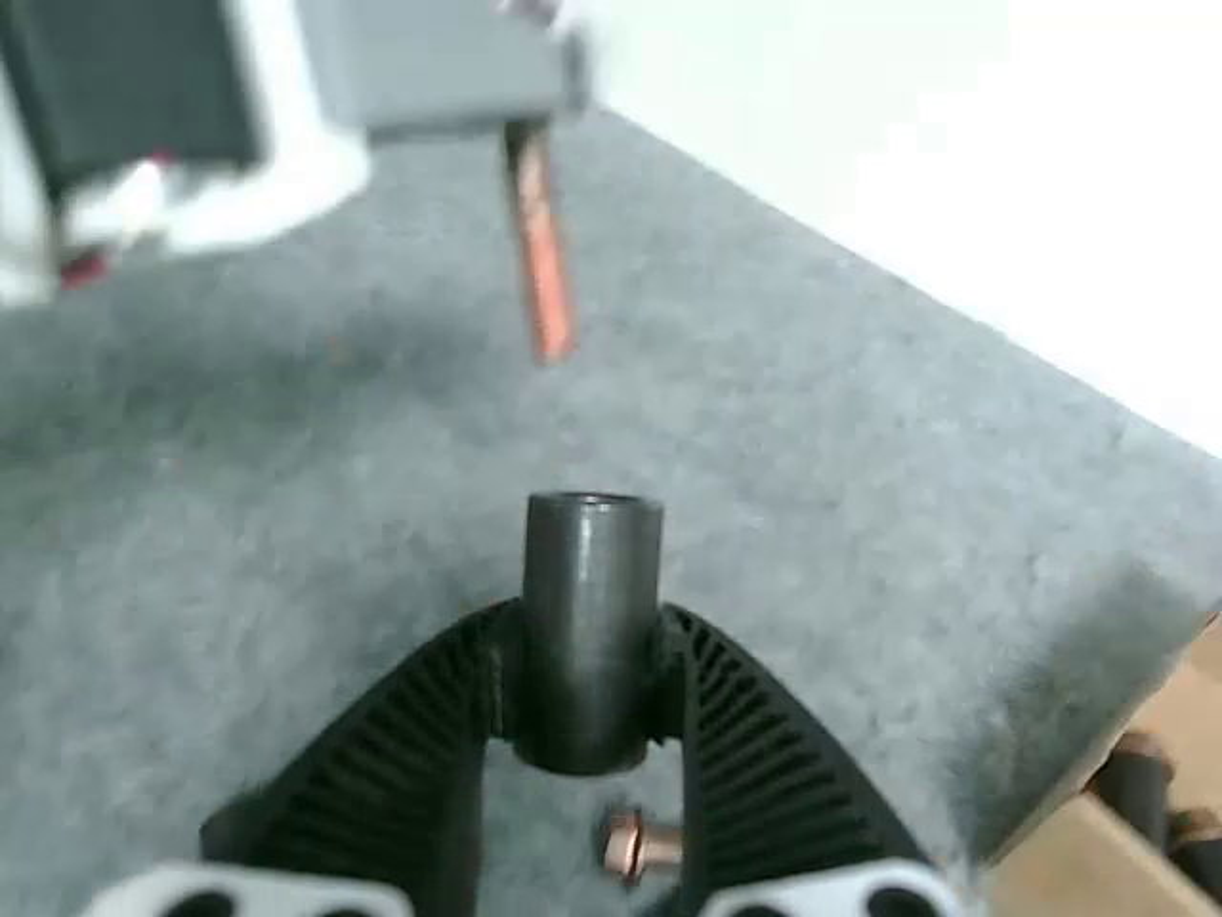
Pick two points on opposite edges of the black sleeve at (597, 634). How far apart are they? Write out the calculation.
Actual size ≈ 1.9 cm
Opposite edges: (524, 629), (659, 639)
Size in the image = √((659 − 524)² + (639 − 629)²) = 135 px
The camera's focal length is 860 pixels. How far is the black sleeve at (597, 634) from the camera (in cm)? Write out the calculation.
Depth = focal length × actual size ÷ size in the image = 860 × 1.9 ÷ 135 = 12.1 cm
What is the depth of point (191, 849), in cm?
19.8
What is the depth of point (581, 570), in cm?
11.5
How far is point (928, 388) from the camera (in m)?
0.40
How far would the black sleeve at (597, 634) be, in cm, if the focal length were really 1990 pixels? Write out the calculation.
Depth = focal length × actual size ÷ size in the image = 1990 × 1.9 ÷ 135 = 28.0 cm
